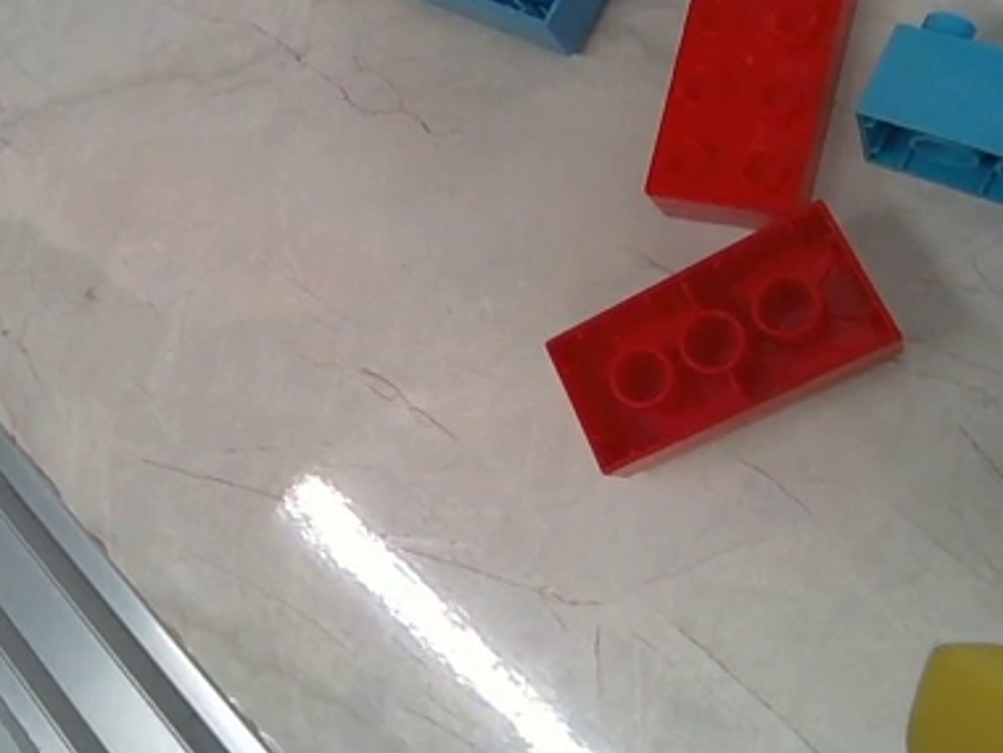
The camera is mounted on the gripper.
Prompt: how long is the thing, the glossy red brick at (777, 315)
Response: Looks like 6.3 cm.

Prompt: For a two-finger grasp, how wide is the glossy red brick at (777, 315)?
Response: I'd estimate 3.4 cm.

